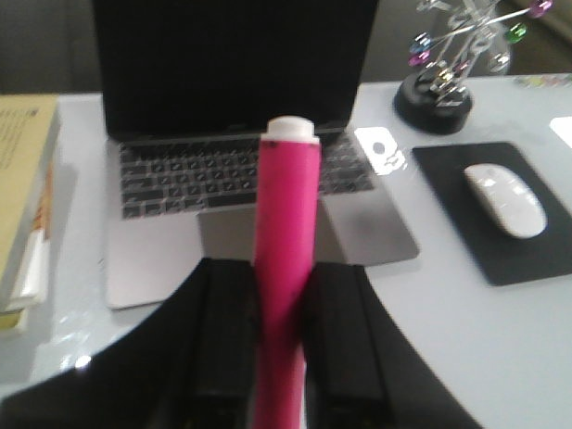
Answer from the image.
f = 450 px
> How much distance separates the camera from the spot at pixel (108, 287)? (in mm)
Approximately 393 millimeters.
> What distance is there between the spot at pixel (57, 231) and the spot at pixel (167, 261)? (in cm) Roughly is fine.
Approximately 11 centimeters.
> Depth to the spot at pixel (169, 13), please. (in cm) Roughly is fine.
Approximately 44 centimeters.
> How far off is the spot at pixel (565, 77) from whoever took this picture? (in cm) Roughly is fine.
Approximately 80 centimeters.
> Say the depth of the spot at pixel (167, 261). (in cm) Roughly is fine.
Approximately 42 centimeters.
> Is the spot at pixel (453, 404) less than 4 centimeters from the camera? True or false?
False.
